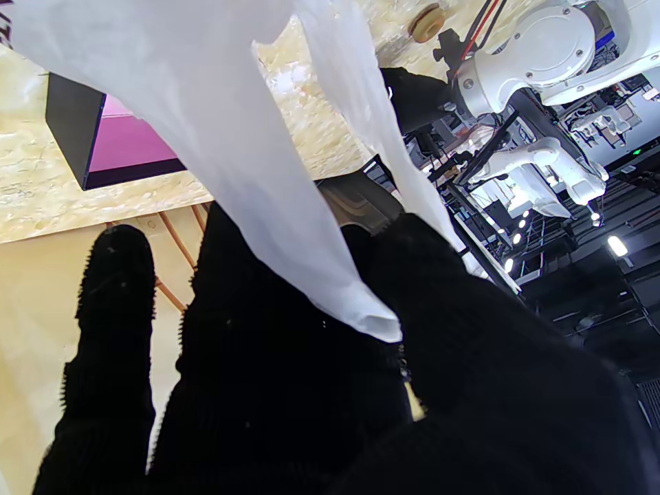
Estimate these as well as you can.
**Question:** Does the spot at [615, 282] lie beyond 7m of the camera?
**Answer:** No

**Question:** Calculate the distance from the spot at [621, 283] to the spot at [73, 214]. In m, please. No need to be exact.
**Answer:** Around 4.3m

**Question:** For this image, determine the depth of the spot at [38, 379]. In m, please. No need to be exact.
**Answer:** Around 0.4m

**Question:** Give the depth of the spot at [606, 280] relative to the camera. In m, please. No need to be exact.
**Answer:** Around 3.7m

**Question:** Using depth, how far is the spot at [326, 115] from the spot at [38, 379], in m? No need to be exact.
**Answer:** Around 0.6m

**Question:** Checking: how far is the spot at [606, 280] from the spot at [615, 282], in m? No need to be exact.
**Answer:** Around 0.1m

